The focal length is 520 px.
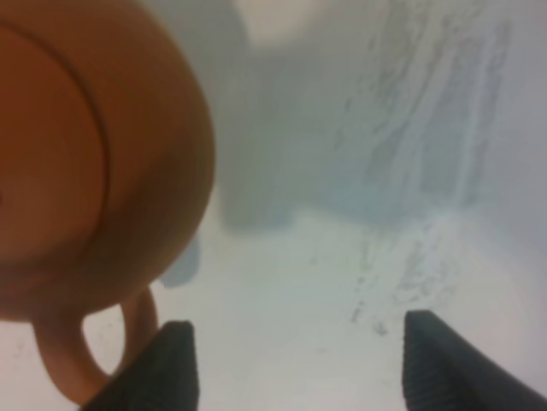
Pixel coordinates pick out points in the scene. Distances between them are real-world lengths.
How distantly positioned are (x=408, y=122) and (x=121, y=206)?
10.8 cm

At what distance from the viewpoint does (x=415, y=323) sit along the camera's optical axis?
4.22 inches

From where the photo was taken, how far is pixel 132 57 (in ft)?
0.381

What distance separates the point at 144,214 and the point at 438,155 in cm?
11.2

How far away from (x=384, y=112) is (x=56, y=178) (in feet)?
0.367

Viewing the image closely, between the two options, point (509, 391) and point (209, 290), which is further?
point (209, 290)

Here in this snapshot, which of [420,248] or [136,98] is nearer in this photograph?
[136,98]

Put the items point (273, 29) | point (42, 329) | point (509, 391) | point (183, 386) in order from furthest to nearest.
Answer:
point (273, 29) → point (42, 329) → point (183, 386) → point (509, 391)

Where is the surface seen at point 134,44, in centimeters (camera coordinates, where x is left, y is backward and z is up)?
(3.2, -11.8, 3.6)

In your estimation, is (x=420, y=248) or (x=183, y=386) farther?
(x=420, y=248)

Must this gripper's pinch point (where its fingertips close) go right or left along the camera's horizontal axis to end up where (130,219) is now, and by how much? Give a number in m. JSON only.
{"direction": "left", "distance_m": 0.035}

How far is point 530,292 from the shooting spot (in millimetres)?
202

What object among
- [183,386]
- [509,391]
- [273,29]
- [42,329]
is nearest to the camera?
[509,391]

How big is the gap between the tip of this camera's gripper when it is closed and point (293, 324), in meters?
0.076

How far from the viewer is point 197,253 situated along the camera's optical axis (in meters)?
0.185

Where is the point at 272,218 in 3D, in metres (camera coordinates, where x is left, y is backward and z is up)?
(0.001, -0.184, -0.004)

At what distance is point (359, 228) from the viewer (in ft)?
0.619

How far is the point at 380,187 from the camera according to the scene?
186mm

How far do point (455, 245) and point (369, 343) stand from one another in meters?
0.049

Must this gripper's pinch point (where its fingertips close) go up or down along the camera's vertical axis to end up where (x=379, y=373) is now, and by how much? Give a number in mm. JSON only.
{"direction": "down", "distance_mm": 35}

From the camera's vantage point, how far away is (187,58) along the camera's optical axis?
6.68 inches

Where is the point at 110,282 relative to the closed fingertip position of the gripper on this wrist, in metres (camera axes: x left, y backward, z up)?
(0.041, -0.003, 0.012)

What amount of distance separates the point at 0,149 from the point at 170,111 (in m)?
0.036

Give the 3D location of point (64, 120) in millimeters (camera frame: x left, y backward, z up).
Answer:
(43, -108, 18)

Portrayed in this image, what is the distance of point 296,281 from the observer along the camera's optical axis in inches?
7.50

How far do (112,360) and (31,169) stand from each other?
10.6 cm

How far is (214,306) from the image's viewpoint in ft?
0.622
